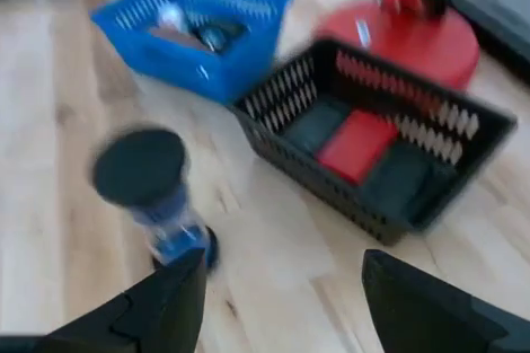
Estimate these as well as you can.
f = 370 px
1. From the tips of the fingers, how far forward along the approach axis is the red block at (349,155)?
about 16.4 centimeters
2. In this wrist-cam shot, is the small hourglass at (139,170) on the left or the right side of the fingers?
left
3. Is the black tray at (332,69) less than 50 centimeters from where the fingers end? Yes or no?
yes
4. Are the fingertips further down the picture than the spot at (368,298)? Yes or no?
no
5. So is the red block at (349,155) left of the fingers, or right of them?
right
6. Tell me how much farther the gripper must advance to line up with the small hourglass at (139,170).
about 6.5 centimeters
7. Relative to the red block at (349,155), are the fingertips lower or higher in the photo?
lower
